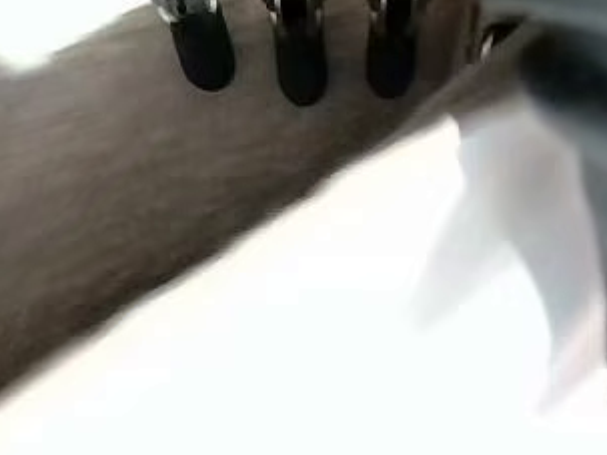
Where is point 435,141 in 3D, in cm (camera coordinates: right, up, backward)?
(1.7, 1.1, -8.3)

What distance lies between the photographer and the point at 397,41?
16.7 centimetres

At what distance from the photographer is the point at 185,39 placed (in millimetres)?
164

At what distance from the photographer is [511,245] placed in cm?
9.7

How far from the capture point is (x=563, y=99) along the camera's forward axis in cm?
6.3

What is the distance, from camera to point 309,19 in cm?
15.9

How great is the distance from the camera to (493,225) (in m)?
0.095

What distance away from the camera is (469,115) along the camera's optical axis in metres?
0.084

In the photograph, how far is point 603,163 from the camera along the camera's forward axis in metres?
0.063

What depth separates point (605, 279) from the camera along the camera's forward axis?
0.075m
